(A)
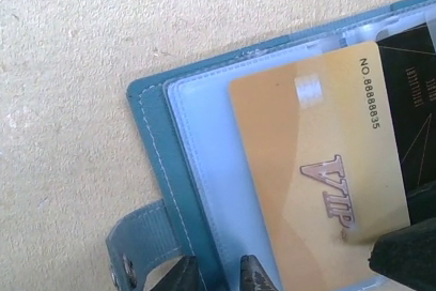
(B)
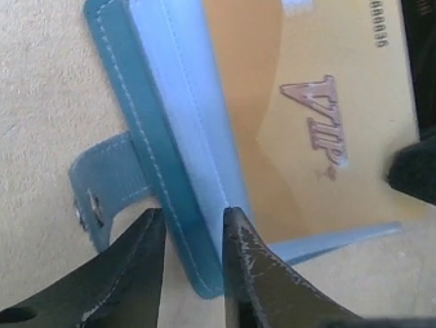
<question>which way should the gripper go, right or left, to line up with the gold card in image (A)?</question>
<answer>right</answer>
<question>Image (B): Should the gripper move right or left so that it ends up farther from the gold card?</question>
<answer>left</answer>
